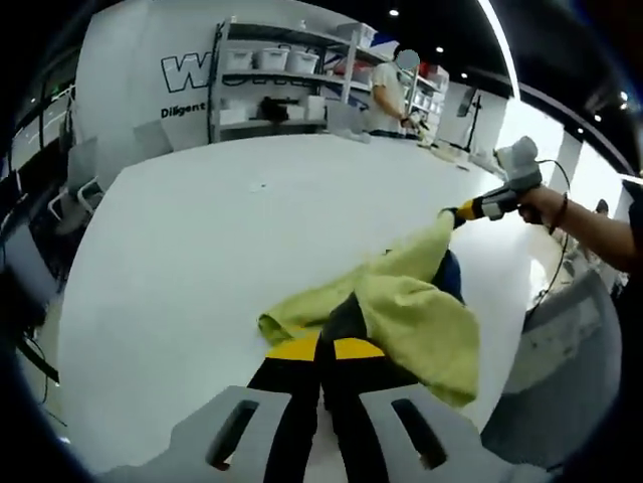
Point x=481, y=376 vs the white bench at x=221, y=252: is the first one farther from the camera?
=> no
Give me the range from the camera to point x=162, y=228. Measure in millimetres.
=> 306
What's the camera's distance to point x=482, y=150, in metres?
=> 2.56
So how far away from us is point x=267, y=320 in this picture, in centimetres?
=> 20
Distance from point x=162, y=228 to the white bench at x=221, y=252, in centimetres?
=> 15
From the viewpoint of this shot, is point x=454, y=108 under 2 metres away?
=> no
